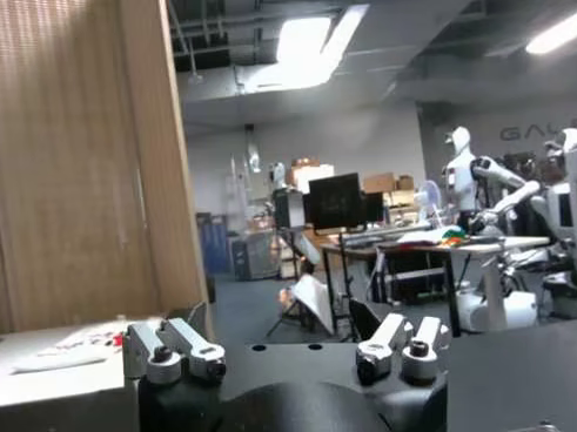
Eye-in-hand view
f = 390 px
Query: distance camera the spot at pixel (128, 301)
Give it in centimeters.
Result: roughly 141 centimeters
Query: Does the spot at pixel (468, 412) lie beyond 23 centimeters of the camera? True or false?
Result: true
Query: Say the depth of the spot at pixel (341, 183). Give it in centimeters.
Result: roughly 235 centimeters
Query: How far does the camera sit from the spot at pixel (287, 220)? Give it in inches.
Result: roughly 126 inches
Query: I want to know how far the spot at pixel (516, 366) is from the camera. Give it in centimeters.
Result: roughly 56 centimeters
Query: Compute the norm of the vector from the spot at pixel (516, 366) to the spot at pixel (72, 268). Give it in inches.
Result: roughly 53 inches
